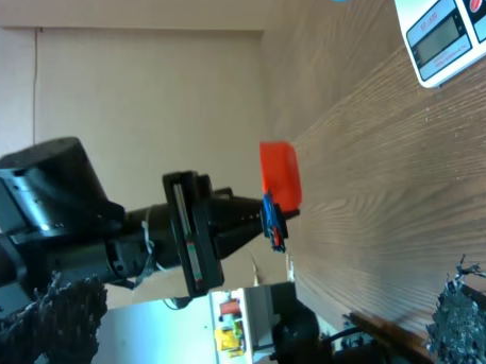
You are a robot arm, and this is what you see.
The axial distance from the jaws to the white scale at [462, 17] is 239 mm.
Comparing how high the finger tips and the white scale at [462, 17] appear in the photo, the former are lower.
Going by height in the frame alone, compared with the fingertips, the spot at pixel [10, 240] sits higher.
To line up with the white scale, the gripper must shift right.
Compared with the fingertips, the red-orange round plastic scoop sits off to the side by 4 mm right.
